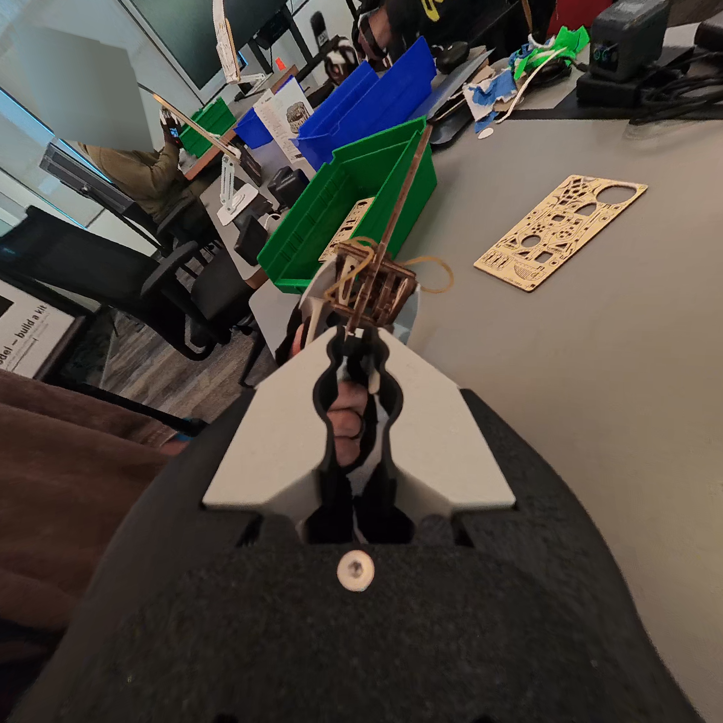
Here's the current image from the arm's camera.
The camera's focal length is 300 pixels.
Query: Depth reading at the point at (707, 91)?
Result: 0.349 m
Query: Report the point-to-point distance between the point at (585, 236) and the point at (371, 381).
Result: 0.316 m
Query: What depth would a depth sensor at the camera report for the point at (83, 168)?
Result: 1.308 m
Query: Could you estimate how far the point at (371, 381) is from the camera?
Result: 0.201 m
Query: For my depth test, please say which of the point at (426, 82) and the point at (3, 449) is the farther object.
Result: The point at (426, 82)
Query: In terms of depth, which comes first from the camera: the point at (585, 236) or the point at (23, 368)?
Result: The point at (585, 236)
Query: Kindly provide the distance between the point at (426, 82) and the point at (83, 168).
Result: 1.504 m
